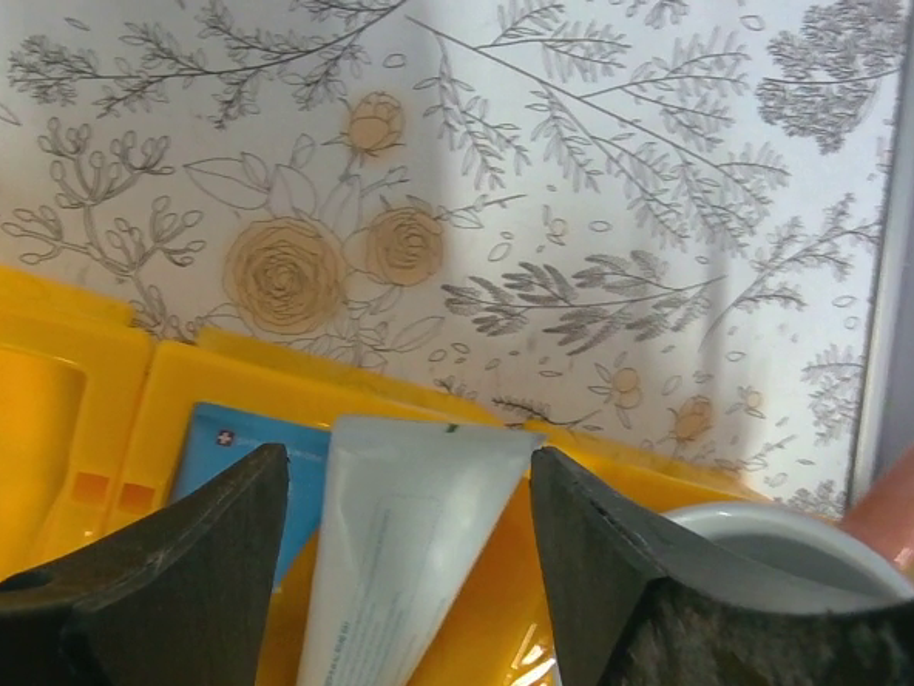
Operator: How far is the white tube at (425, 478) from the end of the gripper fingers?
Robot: 0.9 cm
